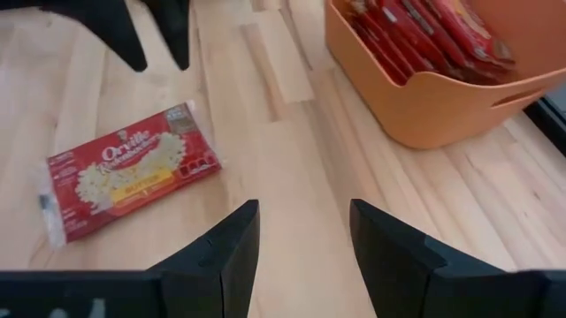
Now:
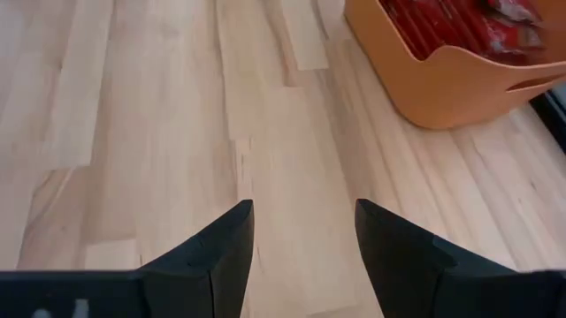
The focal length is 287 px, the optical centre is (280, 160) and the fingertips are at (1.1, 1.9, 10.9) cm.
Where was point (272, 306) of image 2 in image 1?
out of view
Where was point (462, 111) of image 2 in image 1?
[450, 129]
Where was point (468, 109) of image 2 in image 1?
[455, 127]
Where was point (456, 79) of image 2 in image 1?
[437, 101]
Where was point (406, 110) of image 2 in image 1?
[395, 133]
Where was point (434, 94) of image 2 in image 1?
[418, 117]
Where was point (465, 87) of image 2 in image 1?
[447, 108]
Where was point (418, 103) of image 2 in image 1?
[405, 126]
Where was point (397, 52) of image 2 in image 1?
[378, 78]
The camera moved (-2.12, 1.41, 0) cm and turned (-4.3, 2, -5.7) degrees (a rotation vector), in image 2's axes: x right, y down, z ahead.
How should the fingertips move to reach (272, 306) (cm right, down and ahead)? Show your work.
In image 1: out of view, so can't triangulate
Depth ≈ 23.8 cm
Right of the camera = (x − centre x) × depth ÷ focal length = (272 − 280) × 23.8 ÷ 287 = -0.7 cm
Down from the camera = (y − centre y) × depth ÷ focal length = (306 − 160) × 23.8 ÷ 287 = 12.1 cm
Offset = (right, down, depth) − fingertips = (-0.7, 12.1, 23.8) − (1.1, 1.9, 10.9) = (-1.8, 10.2, 12.9) cm
Is that point where the fingertips would close? no
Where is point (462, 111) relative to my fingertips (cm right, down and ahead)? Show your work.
In image 1: (450, 129)
Lens distortion: small
Without the rotation = (450, 129) rotated by (4.3, -2, 5.7) degrees = (441, 124)
Disparity in x = 441 − 462 = -21 px
Pixels from centre = 441 − 280 = 161 px
Depth = (focal length × move right − pixels from centre × move ahead) ÷ disparity = (287 × (-2.12) − 161 × 0) ÷ (-21) = (-608.44 − 0) ÷ (-21) = -608.44 ÷ (-21) = 29.0 cm
Right of the camera ≈ 18.7 cm
Down from the camera ≈ -5.0 cm
Offset = (right, down, depth) − fingertips = (18.7, -5.0, 29.0) − (1.1, 1.9, 10.9) = (17.6, -6.9, 18.1) cm
Is that point where the fingertips would close? no
